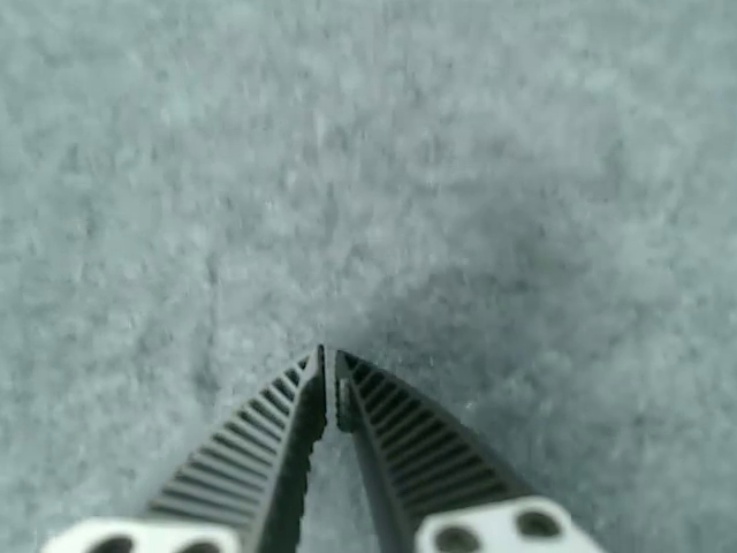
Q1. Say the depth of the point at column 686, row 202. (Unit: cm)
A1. about 18.1 cm

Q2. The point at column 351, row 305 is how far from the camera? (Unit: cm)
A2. about 17.4 cm

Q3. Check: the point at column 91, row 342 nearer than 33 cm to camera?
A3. yes

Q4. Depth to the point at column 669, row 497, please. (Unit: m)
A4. about 0.148 m

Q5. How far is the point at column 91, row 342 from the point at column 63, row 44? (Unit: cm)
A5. about 13.8 cm

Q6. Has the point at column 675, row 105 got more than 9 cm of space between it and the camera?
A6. yes

